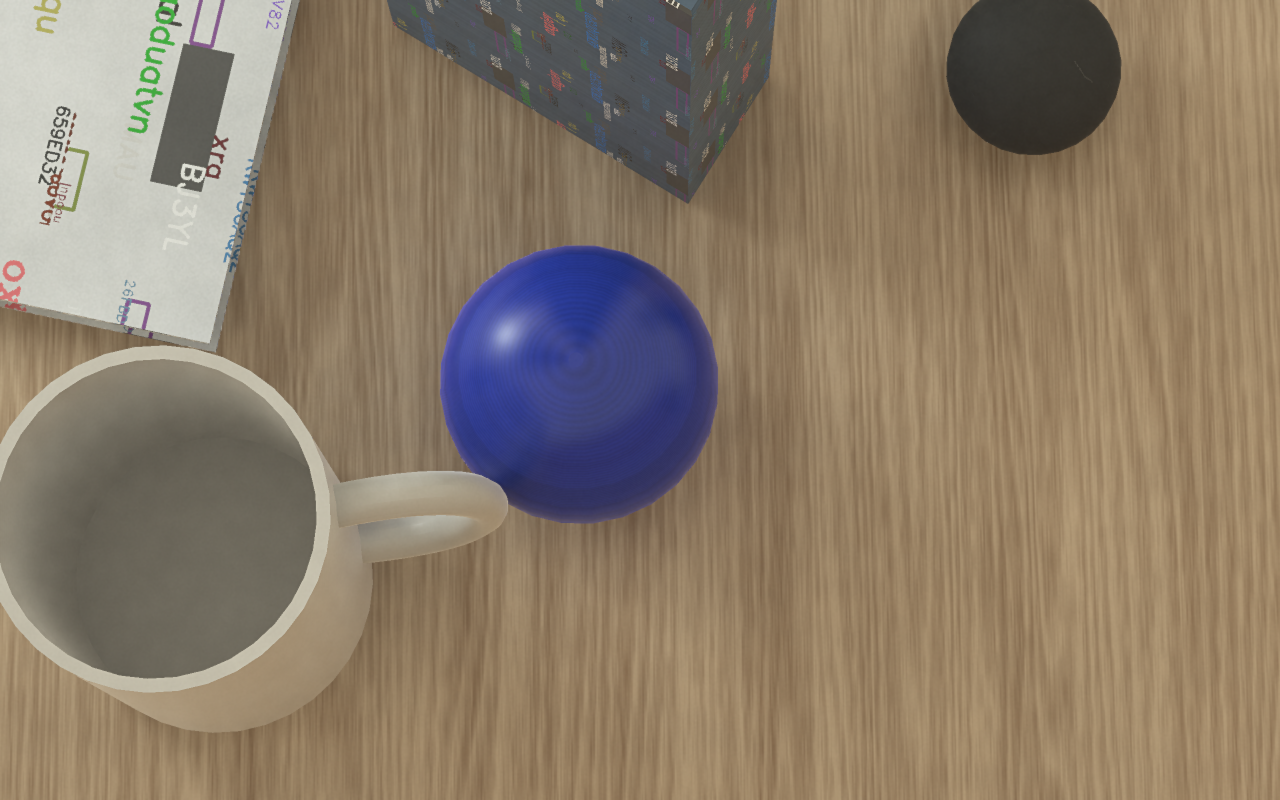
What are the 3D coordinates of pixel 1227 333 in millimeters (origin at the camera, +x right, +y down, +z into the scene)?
(146, -17, 912)

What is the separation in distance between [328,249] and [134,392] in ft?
0.33

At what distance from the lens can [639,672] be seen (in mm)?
899

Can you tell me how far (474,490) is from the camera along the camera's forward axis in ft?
2.69

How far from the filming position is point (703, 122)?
33.67 inches

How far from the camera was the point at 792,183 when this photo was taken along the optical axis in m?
0.92

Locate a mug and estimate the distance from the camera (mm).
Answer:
(202,537), 901 mm

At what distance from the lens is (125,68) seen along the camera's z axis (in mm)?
912

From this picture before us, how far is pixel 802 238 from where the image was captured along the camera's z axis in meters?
0.92

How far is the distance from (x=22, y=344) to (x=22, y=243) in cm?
2.6

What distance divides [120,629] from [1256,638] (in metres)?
0.28

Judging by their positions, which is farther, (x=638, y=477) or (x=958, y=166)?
(x=958, y=166)

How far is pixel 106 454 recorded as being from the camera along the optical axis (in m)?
0.87

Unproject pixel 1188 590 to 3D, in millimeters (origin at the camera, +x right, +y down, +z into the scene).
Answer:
(135, 47, 901)

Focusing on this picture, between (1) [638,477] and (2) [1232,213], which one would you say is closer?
(1) [638,477]

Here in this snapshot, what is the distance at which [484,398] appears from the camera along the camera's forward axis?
2.794 feet
